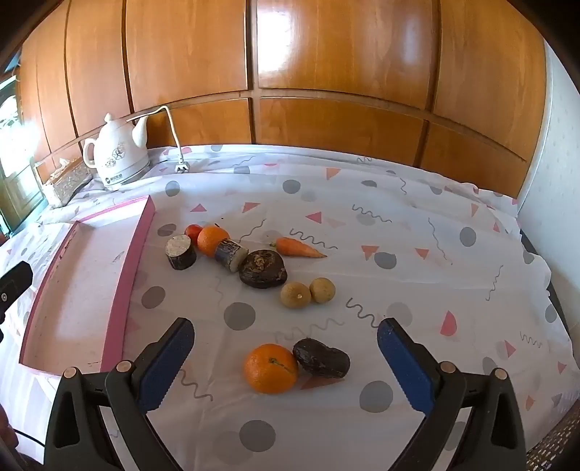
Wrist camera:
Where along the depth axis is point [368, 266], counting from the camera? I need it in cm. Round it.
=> About 26 cm
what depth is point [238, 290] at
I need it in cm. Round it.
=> About 23 cm
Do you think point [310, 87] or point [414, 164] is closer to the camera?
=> Point [310, 87]
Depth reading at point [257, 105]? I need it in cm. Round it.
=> About 42 cm
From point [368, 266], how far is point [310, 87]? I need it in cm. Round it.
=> About 38 cm
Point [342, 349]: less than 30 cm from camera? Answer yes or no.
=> Yes
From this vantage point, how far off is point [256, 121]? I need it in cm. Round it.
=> About 44 cm
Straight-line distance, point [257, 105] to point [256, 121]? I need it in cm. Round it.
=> About 4 cm
